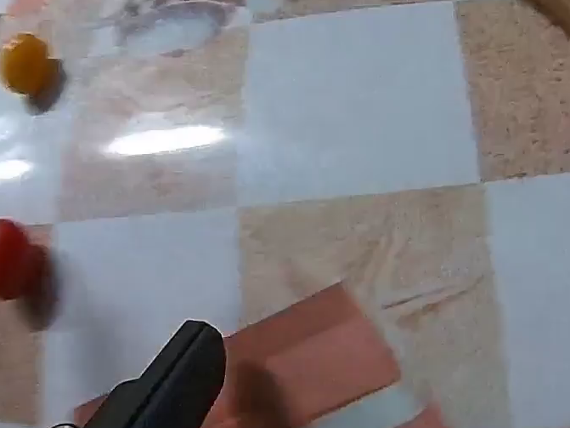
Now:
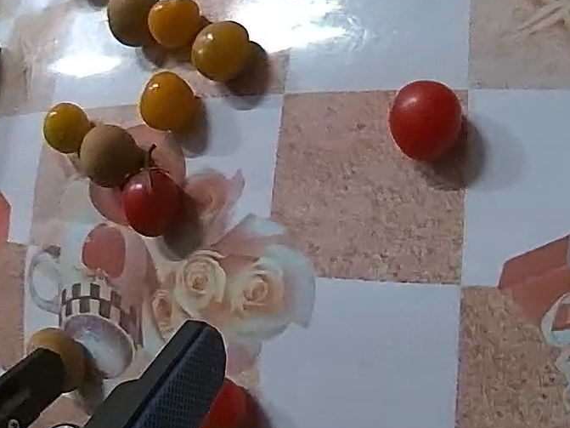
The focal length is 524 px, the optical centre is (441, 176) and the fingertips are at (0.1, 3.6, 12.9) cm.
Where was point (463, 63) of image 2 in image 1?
[54, 194]
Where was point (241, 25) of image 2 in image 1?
out of view
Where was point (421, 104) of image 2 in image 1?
out of view
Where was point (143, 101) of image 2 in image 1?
out of view
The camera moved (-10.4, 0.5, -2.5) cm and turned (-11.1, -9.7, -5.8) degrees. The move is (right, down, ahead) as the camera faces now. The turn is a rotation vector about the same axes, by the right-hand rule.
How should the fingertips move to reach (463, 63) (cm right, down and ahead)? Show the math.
Same point in image 1: (54, 194)
Lens distortion: too large to triangulate
Depth: about 17.3 cm
Right of the camera = (x - centre x) * depth / focal length = (463 - 441) * 17.3 / 524 = 0.7 cm
Down from the camera = (y - centre y) * depth / focal length = (63 - 176) * 17.3 / 524 = -3.7 cm
From the fingertips = (right, down, depth) - fingertips = (0.7, -3.7, 17.3) - (0.1, 3.6, 12.9) = (0.6, -7.3, 4.4) cm
Between the fingers? no
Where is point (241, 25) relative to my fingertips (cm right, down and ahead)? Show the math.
Same point in image 1: out of view, so can't triangulate
Depth: about 17.6 cm
Right of the camera: about -7.3 cm
Down from the camera: about -5.5 cm
From the fingertips = (right, down, depth) - fingertips = (-7.3, -5.5, 17.6) - (0.1, 3.6, 12.9) = (-7.4, -9.1, 4.7) cm
Between the fingers? no
